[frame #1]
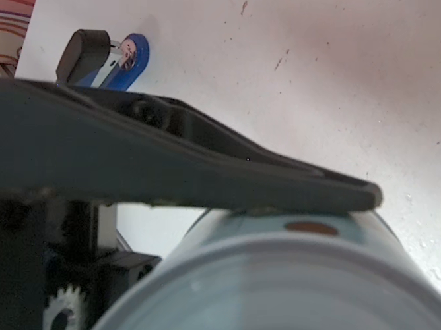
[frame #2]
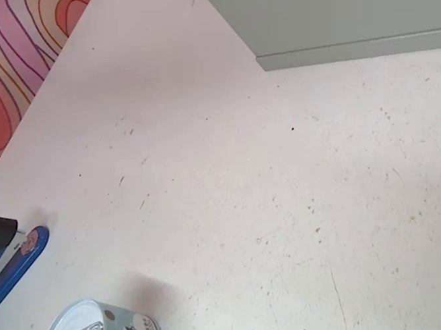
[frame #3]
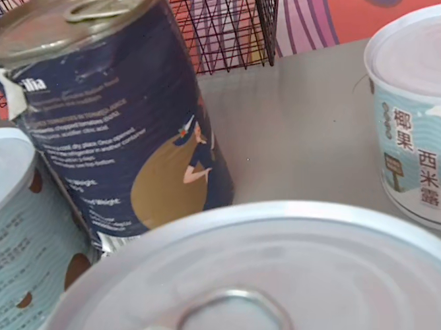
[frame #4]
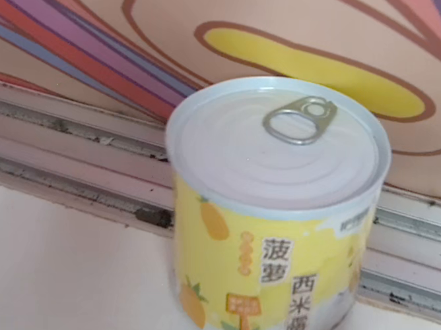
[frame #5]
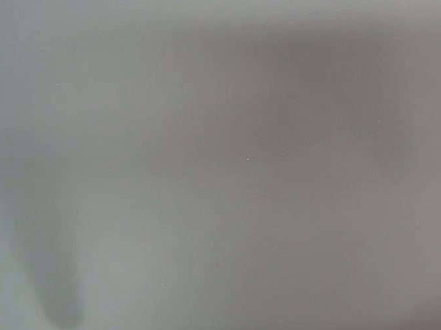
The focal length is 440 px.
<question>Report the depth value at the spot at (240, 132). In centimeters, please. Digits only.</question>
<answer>7.1</answer>
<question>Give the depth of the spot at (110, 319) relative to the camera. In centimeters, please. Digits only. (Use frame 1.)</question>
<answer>7.3</answer>
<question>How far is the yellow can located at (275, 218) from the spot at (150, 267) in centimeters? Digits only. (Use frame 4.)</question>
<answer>8.2</answer>
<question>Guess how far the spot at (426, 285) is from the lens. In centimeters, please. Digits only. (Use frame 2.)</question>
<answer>28.4</answer>
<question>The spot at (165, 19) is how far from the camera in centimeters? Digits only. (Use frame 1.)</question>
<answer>40.4</answer>
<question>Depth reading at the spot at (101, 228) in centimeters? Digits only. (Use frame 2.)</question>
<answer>52.5</answer>
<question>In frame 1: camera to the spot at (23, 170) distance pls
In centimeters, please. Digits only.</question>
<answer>9.2</answer>
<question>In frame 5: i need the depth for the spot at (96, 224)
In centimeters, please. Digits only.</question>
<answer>8.2</answer>
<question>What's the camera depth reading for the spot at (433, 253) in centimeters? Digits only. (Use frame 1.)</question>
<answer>24.5</answer>
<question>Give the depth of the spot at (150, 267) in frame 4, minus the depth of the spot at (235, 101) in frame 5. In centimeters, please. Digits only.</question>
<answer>12.9</answer>
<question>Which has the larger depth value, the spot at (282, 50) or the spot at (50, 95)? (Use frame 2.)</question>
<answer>spot at (50, 95)</answer>
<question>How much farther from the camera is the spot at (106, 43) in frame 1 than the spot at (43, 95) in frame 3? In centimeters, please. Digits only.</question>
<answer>23.2</answer>
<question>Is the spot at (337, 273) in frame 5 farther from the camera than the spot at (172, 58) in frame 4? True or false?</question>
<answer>false</answer>
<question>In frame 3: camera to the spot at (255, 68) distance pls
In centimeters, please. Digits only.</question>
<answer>32.8</answer>
